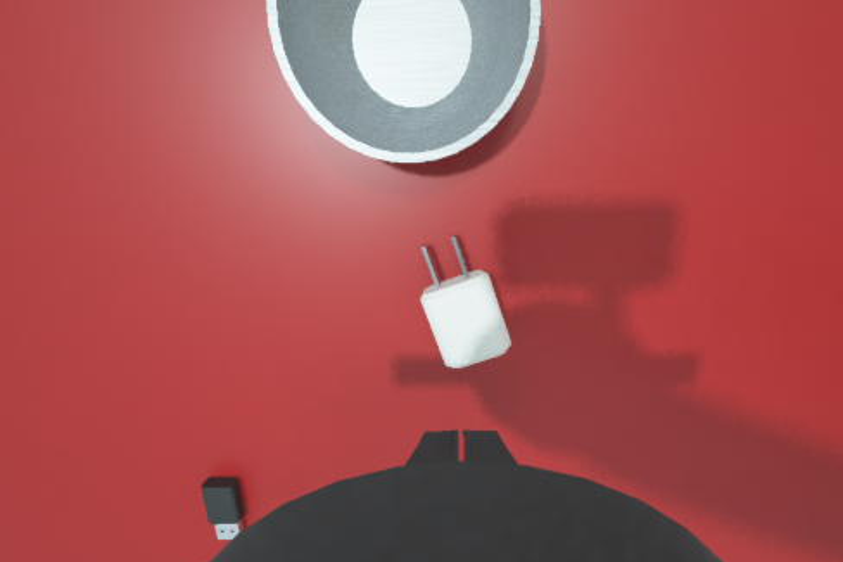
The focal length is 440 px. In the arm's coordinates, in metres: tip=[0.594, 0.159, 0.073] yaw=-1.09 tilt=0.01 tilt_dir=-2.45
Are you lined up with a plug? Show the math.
Plug: at (465, 315)
Spot straight below the gripper: (458, 322)
Gap right in the picture ≈ 0.003 m
Gap up in the picture ≈ 0.003 m
Picture right, in the arm's axes = (cos(yaw), sin(yaw)) = (cos(-1.09), sin(-1.09)) = (0.462, -0.887)
Picture up, in the arm's axes = (-sin(yaw), cos(yaw)) = (0.887, 0.462)
Move = gap right * picture right + gap up * picture up = 0.003 * (0.462, -0.887) + 0.003 * (0.887, 0.462) = (0.004, -0.001) m
Goal = tip + move = (0.594, 0.159) + (0.004, -0.001) = (0.598, 0.158) m
Length of the move = sqrt(0.004^2 + (-0.001)^2) = 0.004 m
Lined up (within 0.02 m)? 0.004 < 0.02, so yes
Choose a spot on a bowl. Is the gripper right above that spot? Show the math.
Bowl: at (403, 21)
Spot straight below the gripper: (458, 322)
Gap right in the picture ≈ -0.018 m
Gap up in the picture ≈ 0.112 m
Picture right, in the arm's axes = (cos(yaw), sin(yaw)) = (cos(-1.09), sin(-1.09)) = (0.462, -0.887)
Picture up, in the arm's axes = (-sin(yaw), cos(yaw)) = (0.887, 0.462)
Move = gap right * picture right + gap up * picture up = -0.018 * (0.462, -0.887) + 0.112 * (0.887, 0.462) = (0.091, 0.068) m
Goal = tip + move = (0.594, 0.159) + (0.091, 0.068) = (0.685, 0.227) m
Length of the move = sqrt(0.091^2 + 0.068^2) = 0.114 m
Lined up (within 0.02 m)? 0.114 >= 0.02, so no
